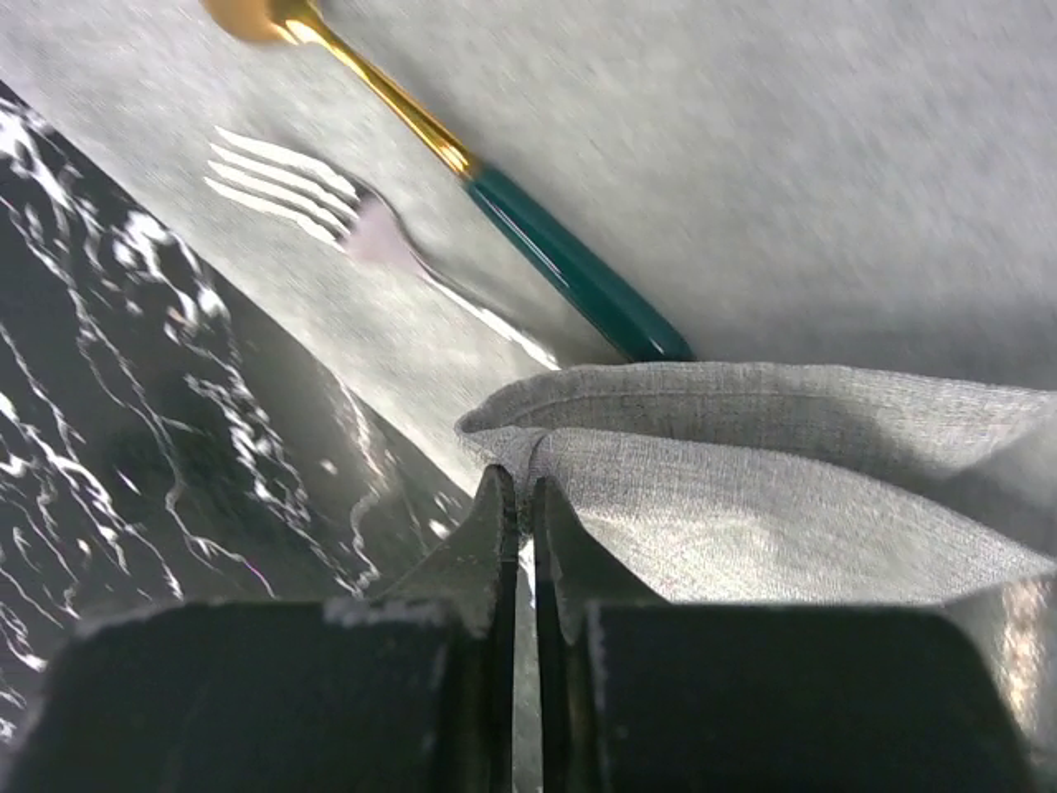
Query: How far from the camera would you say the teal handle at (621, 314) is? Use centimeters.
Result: 18.6 cm.
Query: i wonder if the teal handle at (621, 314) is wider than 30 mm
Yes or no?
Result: No.
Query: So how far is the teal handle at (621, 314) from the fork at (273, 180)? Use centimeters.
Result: 11.4 cm.
